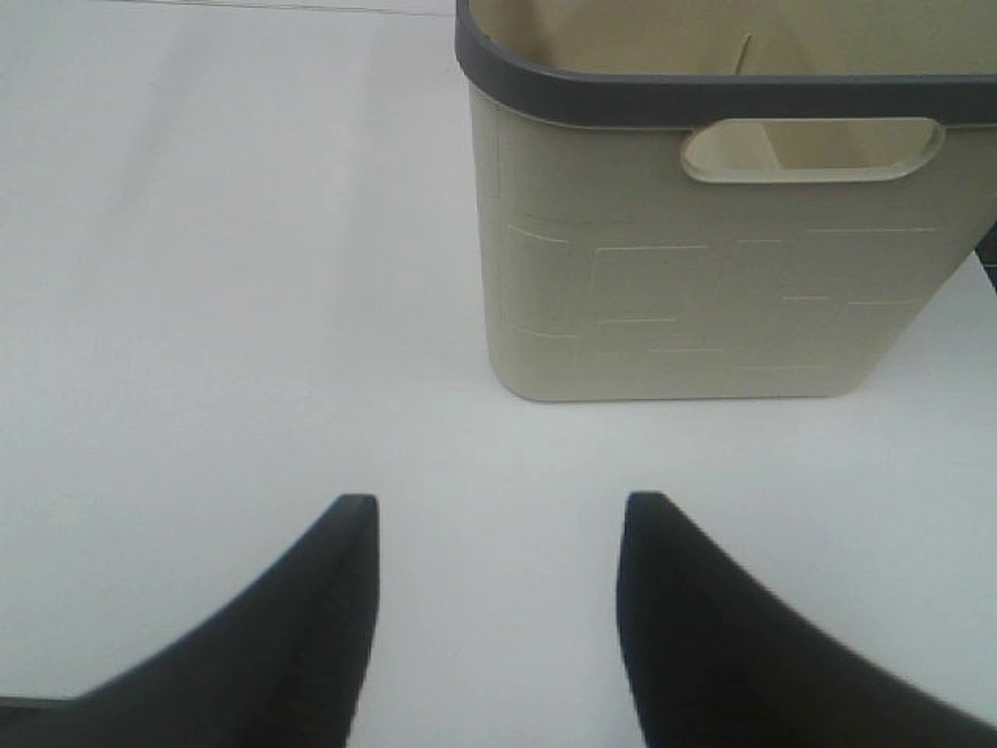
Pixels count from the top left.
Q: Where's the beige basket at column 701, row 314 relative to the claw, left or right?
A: right
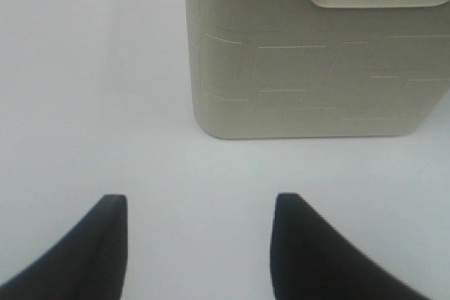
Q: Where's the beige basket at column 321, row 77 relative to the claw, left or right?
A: right
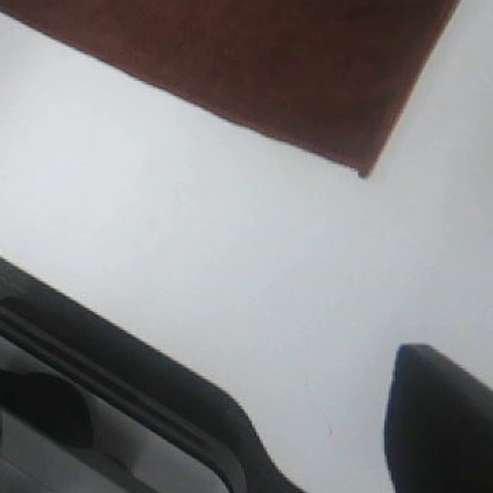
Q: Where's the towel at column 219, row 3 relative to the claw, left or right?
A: right
